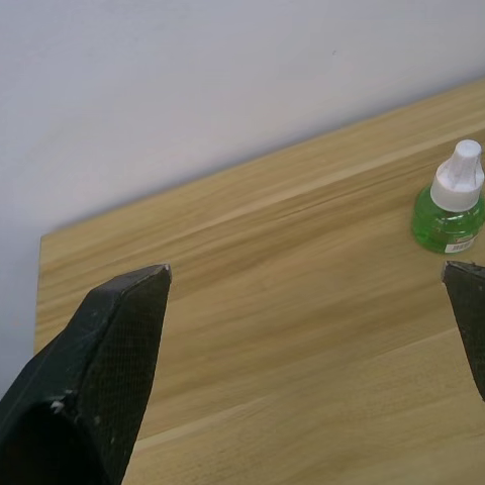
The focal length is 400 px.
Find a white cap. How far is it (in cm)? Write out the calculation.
Location: (451, 201)
Opposite edges: (448, 211), (472, 140)
Size in the image = sqrt((472 - 448)^2 + (211 - 140)^2) = 75 px
Real size ≈ 4.5 cm
Depth = focal length * real size / size in the image = 400 * 4.5 / 75 = 24.0 cm
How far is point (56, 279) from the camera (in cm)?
33.1
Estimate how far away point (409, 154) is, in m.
0.32
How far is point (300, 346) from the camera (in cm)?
25.9
